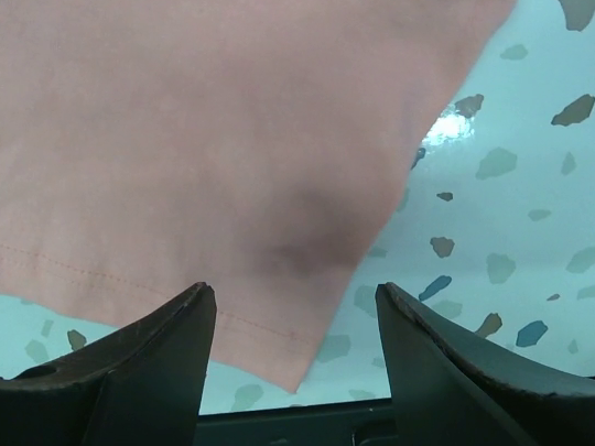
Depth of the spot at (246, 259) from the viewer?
17.9 centimetres
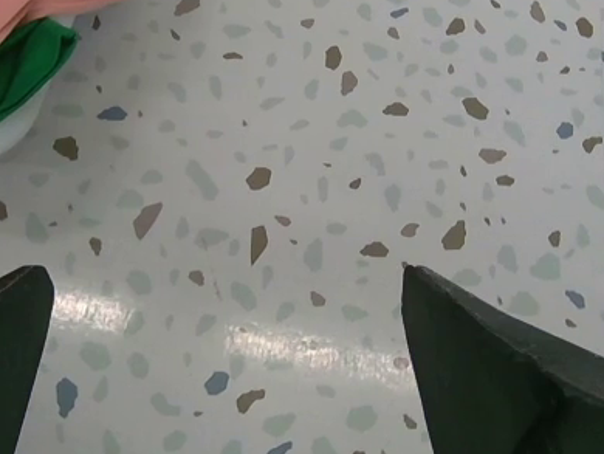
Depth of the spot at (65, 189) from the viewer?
38.4 centimetres
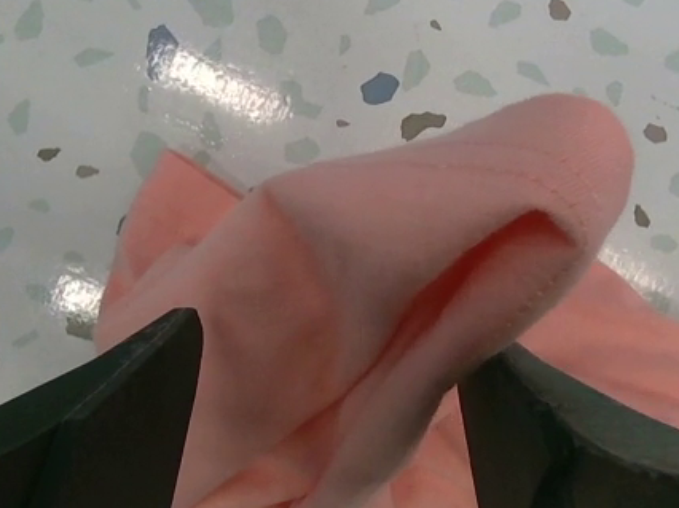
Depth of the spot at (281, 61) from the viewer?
24.7 centimetres
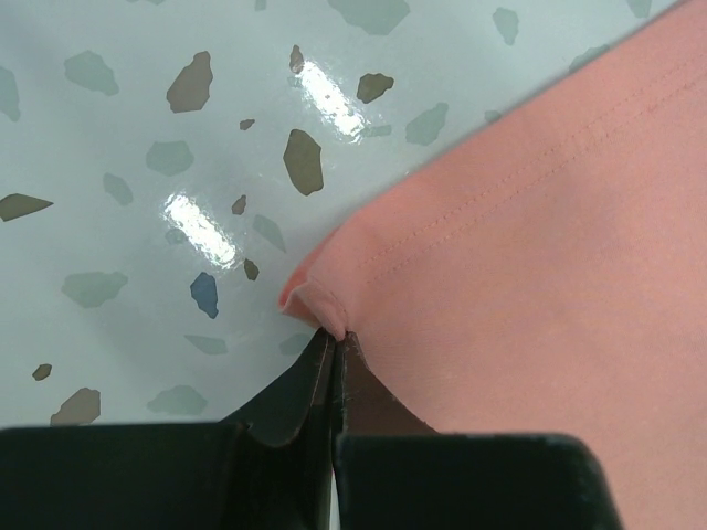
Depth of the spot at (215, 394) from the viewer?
15.3 centimetres
